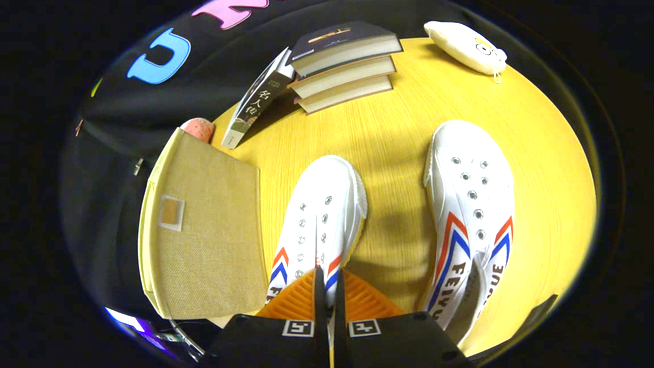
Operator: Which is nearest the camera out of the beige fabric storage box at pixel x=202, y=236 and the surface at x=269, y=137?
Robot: The beige fabric storage box at pixel x=202, y=236.
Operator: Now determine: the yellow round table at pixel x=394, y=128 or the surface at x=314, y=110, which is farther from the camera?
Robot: The surface at x=314, y=110.
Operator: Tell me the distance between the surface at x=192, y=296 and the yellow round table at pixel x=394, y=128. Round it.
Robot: Around 13 inches.
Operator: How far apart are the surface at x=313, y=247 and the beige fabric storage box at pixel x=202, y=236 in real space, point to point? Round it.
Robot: Around 5 inches.
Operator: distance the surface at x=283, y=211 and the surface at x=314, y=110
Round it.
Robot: Around 8 inches.
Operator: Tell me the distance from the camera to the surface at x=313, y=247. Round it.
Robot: Around 6 inches.
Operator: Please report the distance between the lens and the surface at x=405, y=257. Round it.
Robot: Around 7 inches.
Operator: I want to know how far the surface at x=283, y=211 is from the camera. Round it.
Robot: Around 11 inches.
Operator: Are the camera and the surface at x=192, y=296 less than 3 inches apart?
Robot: Nope.
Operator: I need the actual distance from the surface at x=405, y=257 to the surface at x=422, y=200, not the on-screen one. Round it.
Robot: Around 3 inches.
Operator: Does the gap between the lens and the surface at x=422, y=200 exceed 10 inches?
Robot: Nope.
